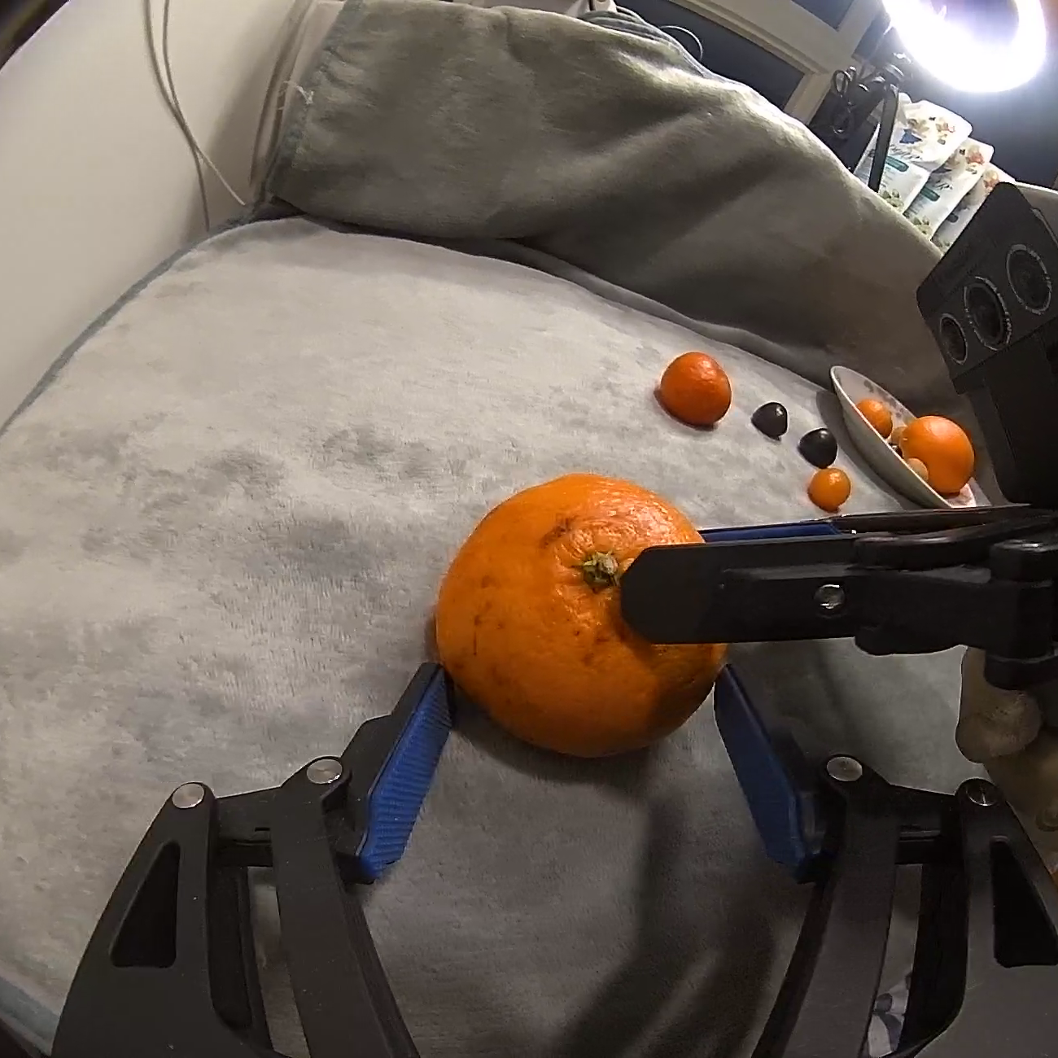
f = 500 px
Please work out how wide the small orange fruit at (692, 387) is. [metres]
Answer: Around 0.039m
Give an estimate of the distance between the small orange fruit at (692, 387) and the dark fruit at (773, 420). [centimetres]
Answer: Around 7.3cm
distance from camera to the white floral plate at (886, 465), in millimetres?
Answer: Around 323mm
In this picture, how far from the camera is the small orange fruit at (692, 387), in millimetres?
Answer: Around 247mm
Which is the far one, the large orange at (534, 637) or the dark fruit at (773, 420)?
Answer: The dark fruit
